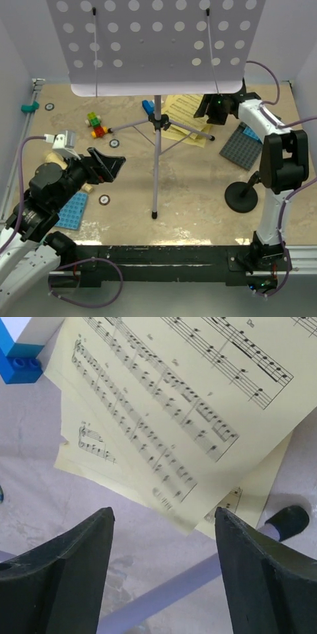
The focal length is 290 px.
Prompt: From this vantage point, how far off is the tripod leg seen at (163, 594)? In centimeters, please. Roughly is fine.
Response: 17

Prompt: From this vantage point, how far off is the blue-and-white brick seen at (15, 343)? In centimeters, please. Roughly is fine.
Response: 25

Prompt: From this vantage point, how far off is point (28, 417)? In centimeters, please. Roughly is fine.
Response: 32

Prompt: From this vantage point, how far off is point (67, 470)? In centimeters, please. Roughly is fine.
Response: 31

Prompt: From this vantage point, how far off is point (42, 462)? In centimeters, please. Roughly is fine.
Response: 33

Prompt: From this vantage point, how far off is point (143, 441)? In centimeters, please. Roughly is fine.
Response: 25

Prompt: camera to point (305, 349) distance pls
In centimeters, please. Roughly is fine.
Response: 17

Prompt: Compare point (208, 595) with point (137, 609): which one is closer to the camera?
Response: point (137, 609)

